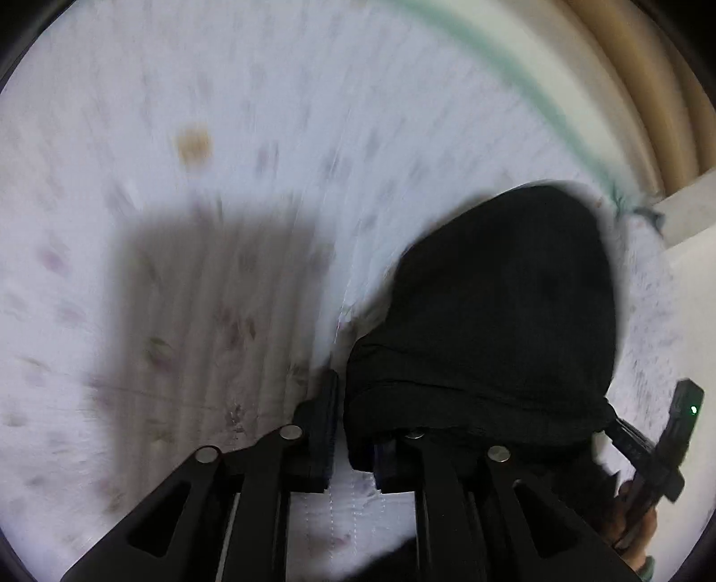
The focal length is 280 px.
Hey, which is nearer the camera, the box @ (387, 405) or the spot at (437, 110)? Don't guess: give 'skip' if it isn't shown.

skip

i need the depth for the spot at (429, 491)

5.2 cm

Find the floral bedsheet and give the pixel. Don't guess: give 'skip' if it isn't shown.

(223, 112)

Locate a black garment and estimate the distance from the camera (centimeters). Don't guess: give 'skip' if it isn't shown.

(492, 314), 10.8 cm

